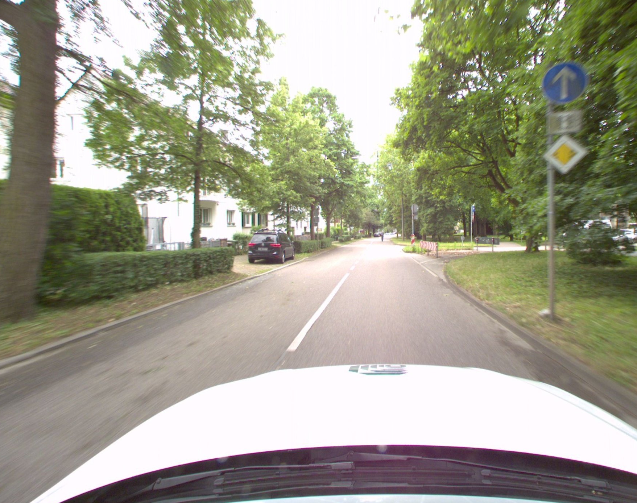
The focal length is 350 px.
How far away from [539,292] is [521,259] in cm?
788

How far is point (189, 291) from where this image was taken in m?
9.39

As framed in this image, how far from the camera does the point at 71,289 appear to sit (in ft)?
24.0

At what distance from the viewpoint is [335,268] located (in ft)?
50.7

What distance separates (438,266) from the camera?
1524 cm

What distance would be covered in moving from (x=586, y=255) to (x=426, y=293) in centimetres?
682

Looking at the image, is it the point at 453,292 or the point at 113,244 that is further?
the point at 113,244

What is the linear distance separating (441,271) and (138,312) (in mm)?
9877

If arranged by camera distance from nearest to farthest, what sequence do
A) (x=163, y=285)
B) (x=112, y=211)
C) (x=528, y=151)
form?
1. (x=528, y=151)
2. (x=163, y=285)
3. (x=112, y=211)

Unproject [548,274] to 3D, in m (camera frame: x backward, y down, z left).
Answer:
(-8.43, 0.62, -6.03)

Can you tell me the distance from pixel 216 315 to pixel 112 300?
2.12 metres

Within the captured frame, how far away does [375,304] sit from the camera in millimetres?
7447

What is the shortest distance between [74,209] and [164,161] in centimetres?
536

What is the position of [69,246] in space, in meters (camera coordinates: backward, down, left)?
(-7.43, -0.12, 4.57)

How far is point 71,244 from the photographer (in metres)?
7.29

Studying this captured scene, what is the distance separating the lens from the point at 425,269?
45.7 feet

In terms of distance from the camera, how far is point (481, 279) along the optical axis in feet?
28.6

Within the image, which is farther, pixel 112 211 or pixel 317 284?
pixel 112 211

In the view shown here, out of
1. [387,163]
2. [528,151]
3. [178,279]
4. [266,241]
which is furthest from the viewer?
[387,163]

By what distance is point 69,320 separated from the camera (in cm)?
630

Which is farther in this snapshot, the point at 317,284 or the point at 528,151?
the point at 317,284

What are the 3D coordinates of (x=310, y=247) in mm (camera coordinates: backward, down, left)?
(-26360, -316, 368)

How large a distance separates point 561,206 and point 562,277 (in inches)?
84.4
